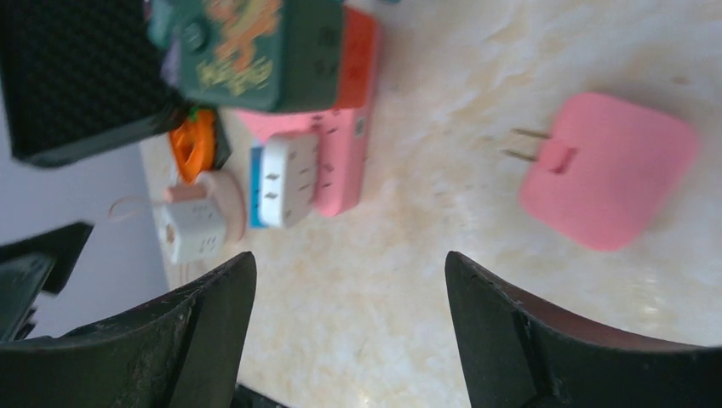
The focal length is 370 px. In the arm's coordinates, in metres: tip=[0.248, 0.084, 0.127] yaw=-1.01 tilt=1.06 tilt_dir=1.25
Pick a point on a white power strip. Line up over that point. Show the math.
White power strip: pixel (289, 166)
Spot straight below the gripper: (492, 224)
Error right in the image ≈ -0.096 m
Error up in the image ≈ 0.034 m
Image right, in the arm's axes = (cos(yaw), sin(yaw)) = (cos(-1.01), sin(-1.01)) = (0.532, -0.847)
Image up, in the arm's axes = (-sin(yaw), cos(yaw)) = (0.847, 0.532)
Move = error right * image right + error up * image up = -0.096 * (0.532, -0.847) + 0.034 * (0.847, 0.532) = (-0.022, 0.099) m
Target = tip + move = (0.248, 0.084) + (-0.022, 0.099) = (0.226, 0.183) m
Distance to move = sqrt((-0.022)^2 + 0.099^2) = 0.101 m
Lined up before moving (within 0.02 m)? 0.101 >= 0.02, so no
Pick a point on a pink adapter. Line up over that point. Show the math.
Pink adapter: pixel (617, 152)
Spot straight below the gripper: (492, 224)
Error right in the image ≈ 0.066 m
Error up in the image ≈ 0.043 m
Image right, in the arm's axes = (cos(yaw), sin(yaw)) = (cos(-1.01), sin(-1.01)) = (0.532, -0.847)
Image up, in the arm's axes = (-sin(yaw), cos(yaw)) = (0.847, 0.532)
Move = error right * image right + error up * image up = 0.066 * (0.532, -0.847) + 0.043 * (0.847, 0.532) = (0.072, -0.033) m
Target = tip + move = (0.248, 0.084) + (0.072, -0.033) = (0.320, 0.051) m
Distance to move = sqrt(0.072^2 + (-0.033)^2) = 0.079 m
Lined up before moving (within 0.02 m)? 0.079 >= 0.02, so no
